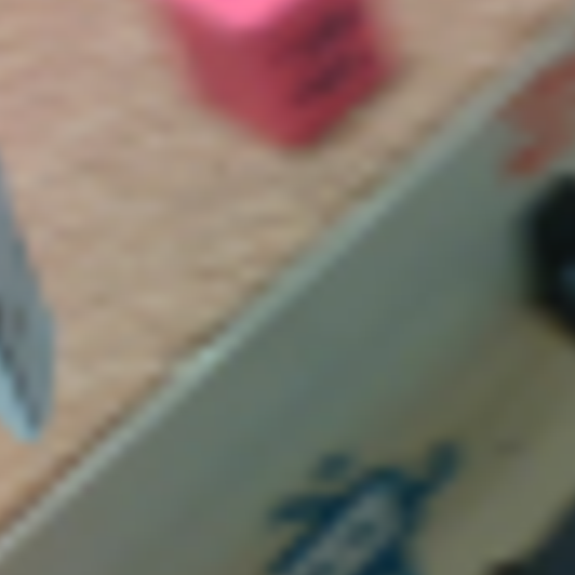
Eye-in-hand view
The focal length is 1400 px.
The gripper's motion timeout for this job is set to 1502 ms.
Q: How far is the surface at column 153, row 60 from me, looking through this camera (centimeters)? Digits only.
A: 34.6
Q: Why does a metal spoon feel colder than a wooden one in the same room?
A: Metal conducts heat away from your hand faster than wood does.
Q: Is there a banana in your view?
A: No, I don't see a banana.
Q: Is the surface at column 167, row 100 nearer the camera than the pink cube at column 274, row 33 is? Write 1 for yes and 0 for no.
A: 0
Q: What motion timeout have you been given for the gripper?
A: 1502 ms
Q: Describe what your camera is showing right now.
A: A blurry close-up shows a pinkish-red block with dark markings on a light wood-look surface, next to a grey-green area with a pale edge and a dark blue printed design.
